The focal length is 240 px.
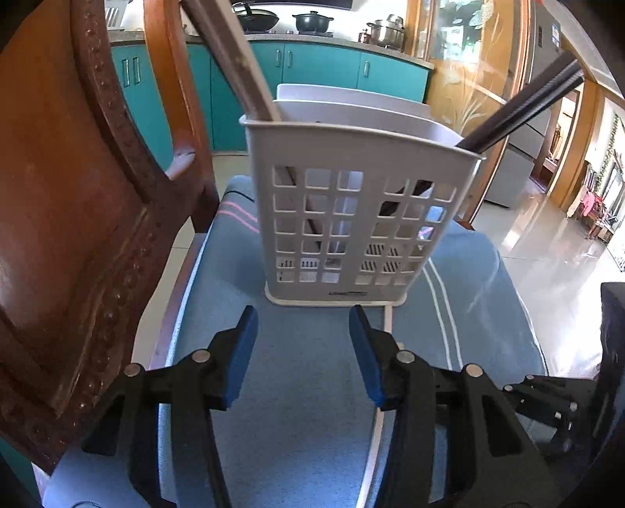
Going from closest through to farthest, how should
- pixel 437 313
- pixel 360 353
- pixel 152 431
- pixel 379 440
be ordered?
pixel 152 431 < pixel 360 353 < pixel 379 440 < pixel 437 313

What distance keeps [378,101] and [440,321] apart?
0.660 feet

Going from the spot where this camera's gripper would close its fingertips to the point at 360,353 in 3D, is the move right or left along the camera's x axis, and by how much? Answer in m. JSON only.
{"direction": "right", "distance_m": 0.025}

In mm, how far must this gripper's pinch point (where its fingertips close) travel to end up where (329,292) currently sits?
69

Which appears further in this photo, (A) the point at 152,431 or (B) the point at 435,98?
(B) the point at 435,98

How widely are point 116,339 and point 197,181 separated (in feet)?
0.567

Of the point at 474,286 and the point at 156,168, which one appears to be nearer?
the point at 156,168

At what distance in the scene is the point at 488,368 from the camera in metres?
0.155

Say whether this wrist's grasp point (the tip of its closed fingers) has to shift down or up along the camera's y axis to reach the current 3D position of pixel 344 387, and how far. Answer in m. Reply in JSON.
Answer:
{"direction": "down", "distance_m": 0.065}

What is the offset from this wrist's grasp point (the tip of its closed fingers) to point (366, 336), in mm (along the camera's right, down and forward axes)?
(27, 0, -39)

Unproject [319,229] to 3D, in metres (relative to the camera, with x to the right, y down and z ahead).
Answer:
(0.011, -0.014, 0.154)

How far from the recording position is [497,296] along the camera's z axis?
0.688 ft

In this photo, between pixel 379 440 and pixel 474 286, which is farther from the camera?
pixel 474 286

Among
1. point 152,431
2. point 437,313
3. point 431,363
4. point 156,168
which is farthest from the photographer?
point 437,313

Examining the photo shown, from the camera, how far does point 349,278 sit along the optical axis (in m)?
0.182

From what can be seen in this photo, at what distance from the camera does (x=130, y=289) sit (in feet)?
0.373

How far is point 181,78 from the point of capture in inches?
6.14

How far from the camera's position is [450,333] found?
18.7cm

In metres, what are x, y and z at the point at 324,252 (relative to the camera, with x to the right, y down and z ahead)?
(0.015, 0.000, 0.161)

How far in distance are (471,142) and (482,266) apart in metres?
0.199

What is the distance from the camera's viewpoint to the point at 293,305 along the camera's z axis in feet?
0.661

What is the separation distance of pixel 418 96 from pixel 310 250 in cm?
147.8

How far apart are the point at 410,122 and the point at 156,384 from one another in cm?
21.4

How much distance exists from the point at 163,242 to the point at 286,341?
12.0 cm

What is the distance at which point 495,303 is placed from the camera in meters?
0.204

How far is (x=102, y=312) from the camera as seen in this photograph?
88mm

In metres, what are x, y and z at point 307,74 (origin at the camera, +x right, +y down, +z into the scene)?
(0.028, -0.972, 1.052)
